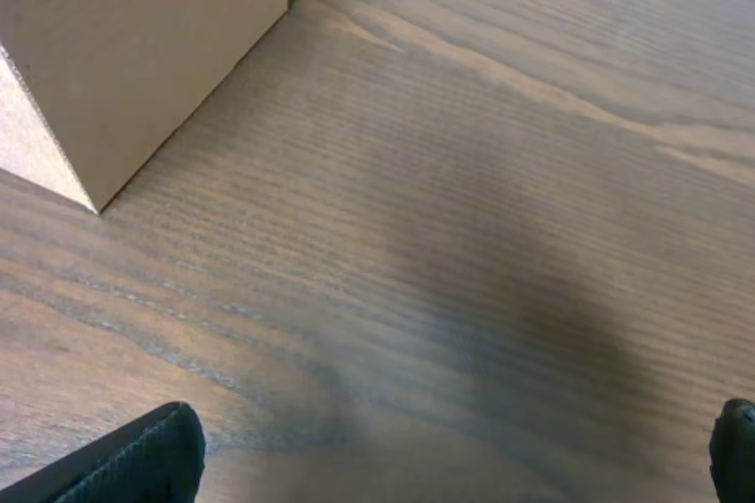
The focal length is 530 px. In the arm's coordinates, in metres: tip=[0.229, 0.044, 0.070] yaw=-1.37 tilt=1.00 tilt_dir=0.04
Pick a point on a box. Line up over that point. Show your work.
Box: at (90, 47)
Where the gripper would land: (385, 498)
Error right in the image ~ -0.103 m
Error up in the image ~ 0.108 m
Image right, in the arm's axes = (cos(yaw), sin(yaw)) = (cos(-1.37), sin(-1.37)) = (0.199, -0.980)
Image up, in the arm's axes = (-sin(yaw), cos(yaw)) = (0.980, 0.199)
Move = error right * image right + error up * image up = -0.103 * (0.199, -0.980) + 0.108 * (0.980, 0.199) = (0.085, 0.122) m
Target = tip + move = (0.229, 0.044) + (0.085, 0.122) = (0.314, 0.166) m
Length of the move = sqrt(0.085**2 + 0.122**2) = 0.149 m
Lined up already (within 0.02 m)? 0.149 >= 0.02, so no
